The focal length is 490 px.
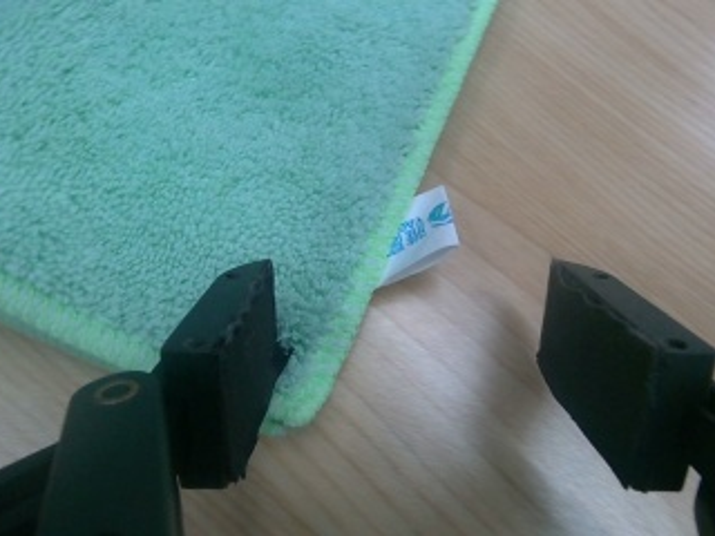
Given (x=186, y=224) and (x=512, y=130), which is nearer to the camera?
(x=186, y=224)

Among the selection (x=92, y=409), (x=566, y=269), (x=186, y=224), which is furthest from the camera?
(x=186, y=224)

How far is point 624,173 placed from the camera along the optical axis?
0.13 m

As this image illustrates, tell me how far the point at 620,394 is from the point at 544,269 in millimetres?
53

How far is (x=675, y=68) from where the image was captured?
0.15 meters

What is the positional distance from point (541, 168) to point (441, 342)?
57 millimetres

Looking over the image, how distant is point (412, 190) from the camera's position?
12.1 cm

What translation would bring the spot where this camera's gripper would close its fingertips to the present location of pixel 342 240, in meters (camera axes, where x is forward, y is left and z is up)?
(0.005, 0.015, 0.015)

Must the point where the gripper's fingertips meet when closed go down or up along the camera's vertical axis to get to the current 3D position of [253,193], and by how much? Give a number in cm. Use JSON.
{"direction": "up", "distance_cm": 2.7}

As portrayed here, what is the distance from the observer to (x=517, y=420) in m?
0.11

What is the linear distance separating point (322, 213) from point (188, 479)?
69mm

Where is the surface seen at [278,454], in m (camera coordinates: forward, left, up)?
(0.103, 0.017, -0.040)

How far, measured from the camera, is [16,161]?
112mm

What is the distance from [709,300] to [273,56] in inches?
5.14

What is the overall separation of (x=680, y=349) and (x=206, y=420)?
0.06 meters

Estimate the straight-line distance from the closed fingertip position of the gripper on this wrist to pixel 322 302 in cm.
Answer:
1.9

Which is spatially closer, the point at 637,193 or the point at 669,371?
the point at 669,371

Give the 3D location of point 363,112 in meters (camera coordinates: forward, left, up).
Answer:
(0.130, -0.002, 0.042)

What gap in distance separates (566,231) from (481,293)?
0.03 meters

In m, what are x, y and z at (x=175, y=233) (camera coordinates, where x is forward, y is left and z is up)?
(0.111, 0.041, 0.008)

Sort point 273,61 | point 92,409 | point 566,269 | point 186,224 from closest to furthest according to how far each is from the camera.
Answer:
point 92,409
point 566,269
point 186,224
point 273,61

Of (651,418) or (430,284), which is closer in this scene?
(651,418)

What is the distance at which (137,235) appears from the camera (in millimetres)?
114

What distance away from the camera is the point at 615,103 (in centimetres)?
14.0

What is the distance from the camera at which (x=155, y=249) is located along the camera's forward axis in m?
0.10

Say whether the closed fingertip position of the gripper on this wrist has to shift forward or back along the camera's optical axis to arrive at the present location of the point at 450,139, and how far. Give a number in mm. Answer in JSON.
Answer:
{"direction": "forward", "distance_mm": 21}

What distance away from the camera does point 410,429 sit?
4.14 inches
